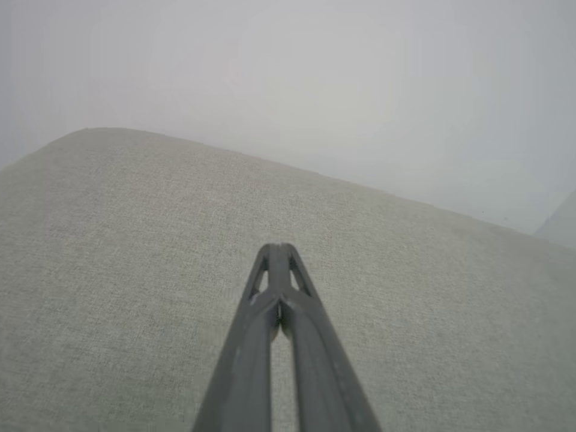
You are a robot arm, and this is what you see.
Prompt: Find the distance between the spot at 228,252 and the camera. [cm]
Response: The camera is 25.8 cm from the spot at 228,252.

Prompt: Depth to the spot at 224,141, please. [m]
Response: The depth is 0.586 m.

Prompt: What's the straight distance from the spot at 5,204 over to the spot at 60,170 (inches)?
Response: Approximately 3.0 in.

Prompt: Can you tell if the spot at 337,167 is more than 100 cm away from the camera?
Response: no

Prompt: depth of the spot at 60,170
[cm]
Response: About 31.1 cm from the camera.

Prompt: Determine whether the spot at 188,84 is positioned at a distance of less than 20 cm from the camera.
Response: no

